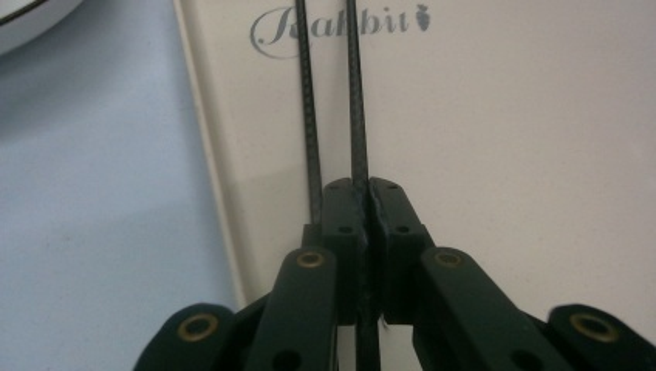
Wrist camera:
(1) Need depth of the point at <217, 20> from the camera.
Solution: Around 15.3 cm.
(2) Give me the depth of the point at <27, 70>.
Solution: Close to 12.6 cm.
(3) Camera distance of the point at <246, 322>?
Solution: 6.1 cm from the camera.
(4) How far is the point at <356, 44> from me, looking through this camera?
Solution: Maybe 16.3 cm.
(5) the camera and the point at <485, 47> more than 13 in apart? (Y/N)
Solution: N.
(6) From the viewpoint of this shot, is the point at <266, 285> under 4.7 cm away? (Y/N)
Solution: N.
